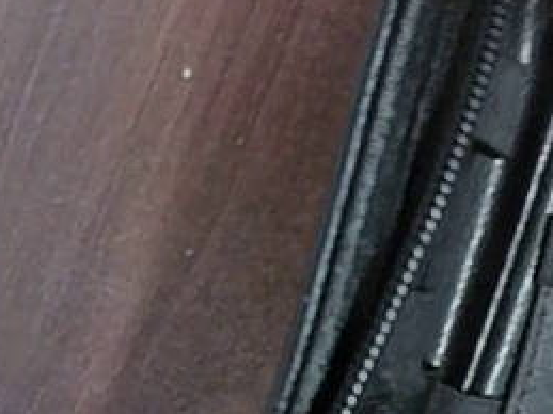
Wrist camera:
Could you check which is nearer to the camera, the point at [387, 306] or the point at [265, 210]?
Answer: the point at [387, 306]
I want to know how far the point at [184, 92] is from the point at [137, 235].
Answer: 46 millimeters
For the log: distance between the point at [7, 24] and the point at [265, 210]?
Answer: 119 millimeters
I'd like the distance from the camera to the point at [137, 225].
Answer: 217 millimeters
What's the depth of the point at [7, 24] in this frame?
Answer: 240 millimeters
In this picture, how far from the camera is the point at [261, 257]?
Answer: 206 millimeters
Where along the depth axis is the point at [184, 92], counting from the camera?
Answer: 217 millimeters
